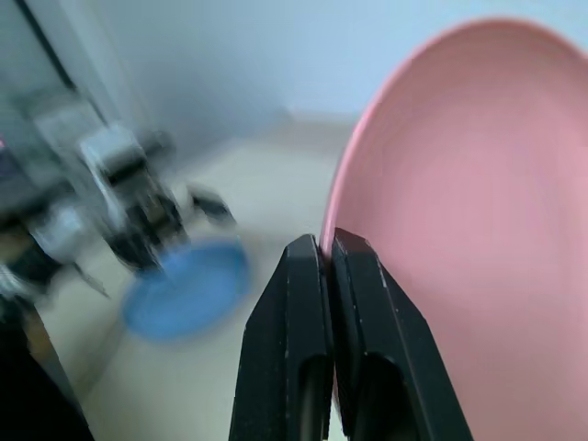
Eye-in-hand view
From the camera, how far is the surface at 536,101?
141 mm

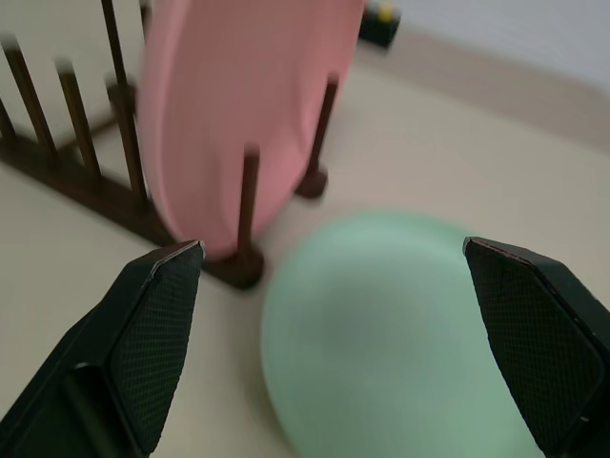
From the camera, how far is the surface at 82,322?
64 mm

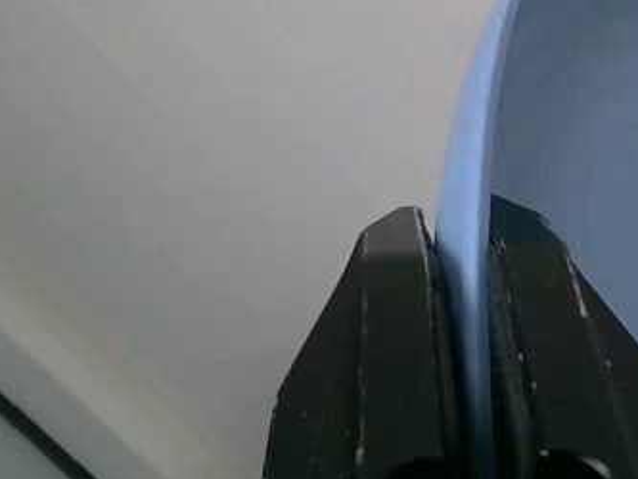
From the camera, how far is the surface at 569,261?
76 mm

